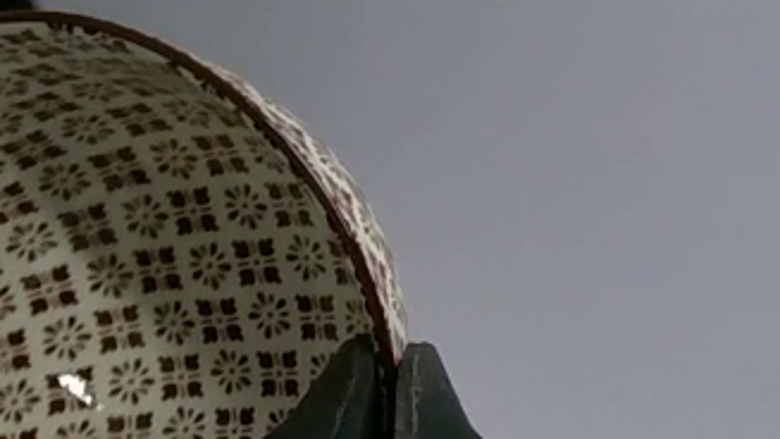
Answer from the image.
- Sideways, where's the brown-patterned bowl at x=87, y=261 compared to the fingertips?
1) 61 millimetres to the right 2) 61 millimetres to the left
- 2) 61 millimetres to the left
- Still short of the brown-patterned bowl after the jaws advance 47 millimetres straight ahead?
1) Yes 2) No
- 2) No
